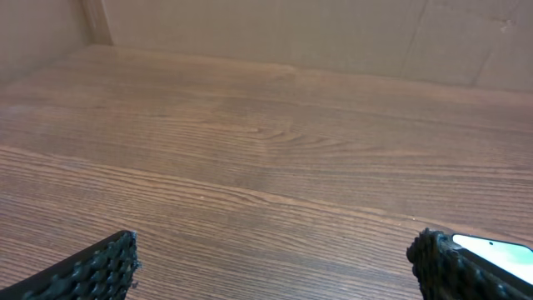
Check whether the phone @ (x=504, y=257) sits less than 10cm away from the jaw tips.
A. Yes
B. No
B.
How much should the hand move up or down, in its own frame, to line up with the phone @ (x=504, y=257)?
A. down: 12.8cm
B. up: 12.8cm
A.
